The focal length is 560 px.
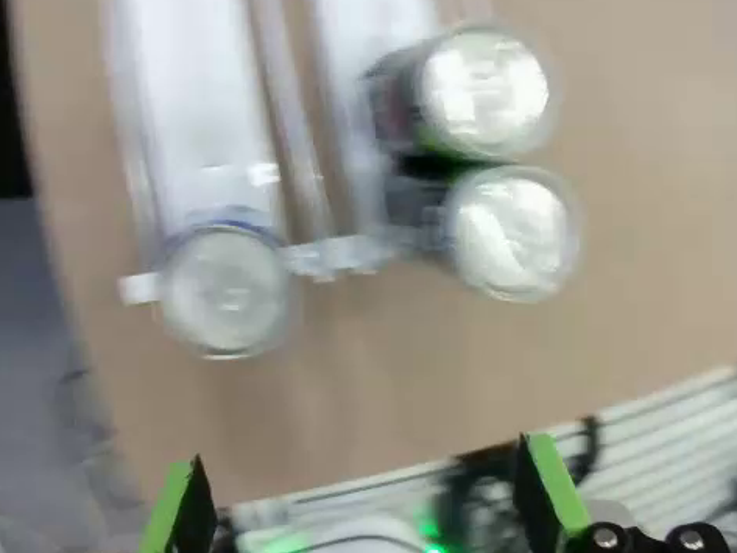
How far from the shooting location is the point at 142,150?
31.3 cm

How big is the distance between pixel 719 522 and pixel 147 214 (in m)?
0.86

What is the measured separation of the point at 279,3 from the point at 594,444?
550 mm

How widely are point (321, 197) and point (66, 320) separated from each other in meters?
1.08

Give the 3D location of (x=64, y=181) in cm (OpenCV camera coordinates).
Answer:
(-18.4, -6.0, 30.5)

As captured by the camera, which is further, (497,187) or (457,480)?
(457,480)

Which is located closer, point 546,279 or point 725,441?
point 546,279

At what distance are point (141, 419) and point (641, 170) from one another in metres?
0.40

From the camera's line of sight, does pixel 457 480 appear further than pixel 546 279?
Yes

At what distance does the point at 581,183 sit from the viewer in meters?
0.38

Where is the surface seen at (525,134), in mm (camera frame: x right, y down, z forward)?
(62, -56, 210)

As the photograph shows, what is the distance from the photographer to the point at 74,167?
305 mm

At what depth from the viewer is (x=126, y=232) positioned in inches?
12.60

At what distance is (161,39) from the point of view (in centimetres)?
30.0

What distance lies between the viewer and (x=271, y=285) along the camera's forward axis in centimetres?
20.5

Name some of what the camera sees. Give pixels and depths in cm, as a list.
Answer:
- brown cans [469,92]: 20.3 cm
- blue can [223,292]: 20.1 cm

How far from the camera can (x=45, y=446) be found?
121.0 cm

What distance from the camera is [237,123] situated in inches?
12.57
